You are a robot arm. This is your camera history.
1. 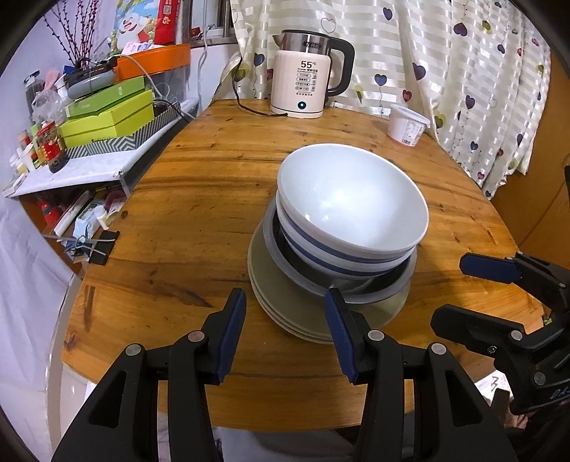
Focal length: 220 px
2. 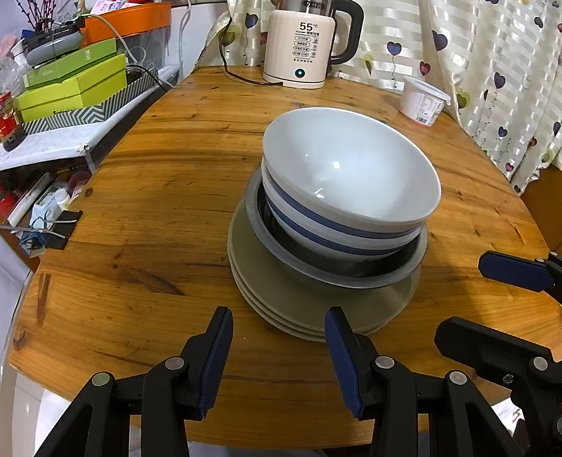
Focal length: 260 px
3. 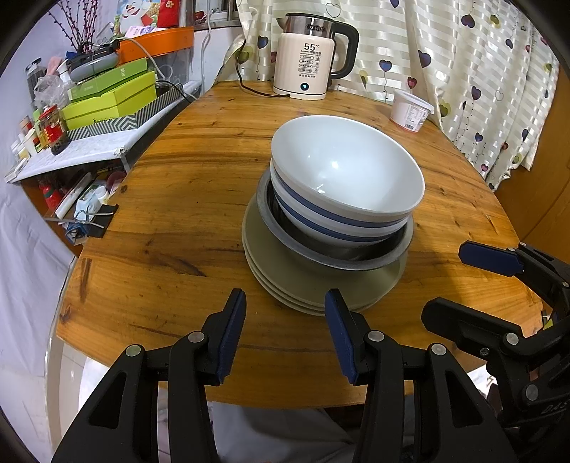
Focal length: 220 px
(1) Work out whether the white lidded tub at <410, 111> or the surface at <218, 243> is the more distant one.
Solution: white lidded tub at <410, 111>
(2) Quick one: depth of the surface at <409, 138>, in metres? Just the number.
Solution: 0.411
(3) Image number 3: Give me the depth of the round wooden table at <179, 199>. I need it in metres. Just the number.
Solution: 0.230
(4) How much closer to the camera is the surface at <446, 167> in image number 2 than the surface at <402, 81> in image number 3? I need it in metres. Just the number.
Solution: 0.171
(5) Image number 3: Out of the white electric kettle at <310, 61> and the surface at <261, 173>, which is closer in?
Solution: surface at <261, 173>
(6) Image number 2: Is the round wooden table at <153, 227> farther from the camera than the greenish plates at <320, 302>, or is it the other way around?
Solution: round wooden table
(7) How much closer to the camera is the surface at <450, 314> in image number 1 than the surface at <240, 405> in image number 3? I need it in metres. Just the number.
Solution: 0.044
